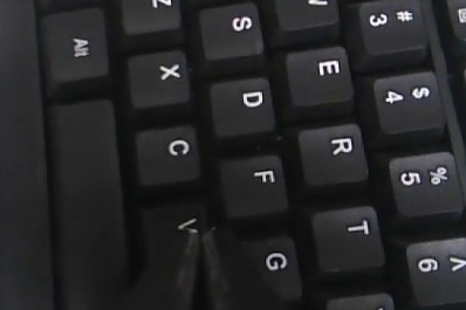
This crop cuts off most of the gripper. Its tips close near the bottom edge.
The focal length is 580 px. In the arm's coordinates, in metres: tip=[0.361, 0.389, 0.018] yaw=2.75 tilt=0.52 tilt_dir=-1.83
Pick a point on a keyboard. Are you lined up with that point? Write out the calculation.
Keyboard: pixel (316, 69)
Going straight down, the gripper lands at: (201, 296)
Gap right in the image ≈ 0.027 m
Gap up in the image ≈ 0.053 m
Image right, in the arm's axes = (cos(yaw), sin(yaw)) = (cos(2.75), sin(2.75)) = (-0.924, 0.382)
Image up, in the arm's axes = (-sin(yaw), cos(yaw)) = (-0.382, -0.924)
Move = gap right × image right + gap up × image up = 0.027 × (-0.924, 0.382) + 0.053 × (-0.382, -0.924) = (-0.045, -0.039) m
Goal = tip + move = (0.361, 0.389) + (-0.045, -0.039) = (0.316, 0.350) m
Length of the move = √((-0.045)² + (-0.039)²) = 0.060 m
Lined up (within 0.02 m)? 0.060 ≥ 0.02, so no
